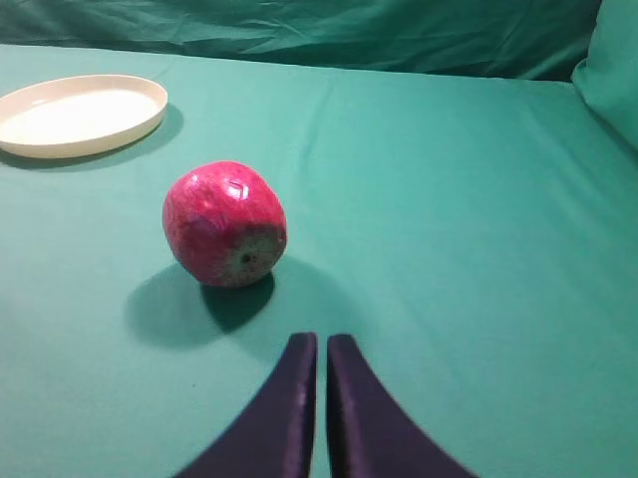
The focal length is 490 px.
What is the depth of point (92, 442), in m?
0.25
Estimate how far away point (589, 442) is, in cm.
24.8
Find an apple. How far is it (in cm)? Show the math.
Position in the image: (224, 224)
Endpoints: (196, 168), (253, 282)
Size in the image = √((253 − 196)² + (282 − 168)²) = 127 px
True size ≈ 8.0 cm
Depth = focal length × true size ÷ size in the image = 490 × 8.0 ÷ 127 = 30.9 cm
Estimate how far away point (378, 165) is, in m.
0.47
